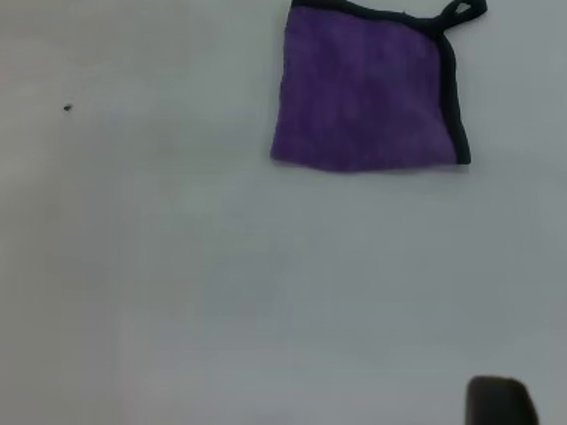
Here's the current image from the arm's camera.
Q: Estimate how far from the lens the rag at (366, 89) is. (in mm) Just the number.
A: 557
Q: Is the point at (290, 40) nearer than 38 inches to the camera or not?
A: Yep.
